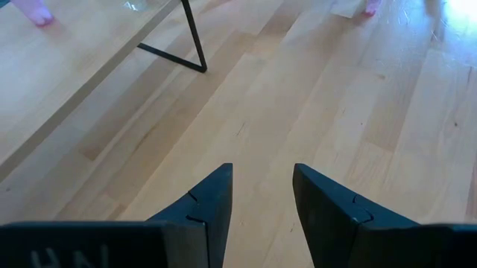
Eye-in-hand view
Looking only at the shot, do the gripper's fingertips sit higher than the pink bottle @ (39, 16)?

no

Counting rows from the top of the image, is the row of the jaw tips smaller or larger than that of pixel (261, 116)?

larger

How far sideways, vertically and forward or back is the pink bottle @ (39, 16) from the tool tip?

left by 243 millimetres / up by 92 millimetres / forward by 209 millimetres

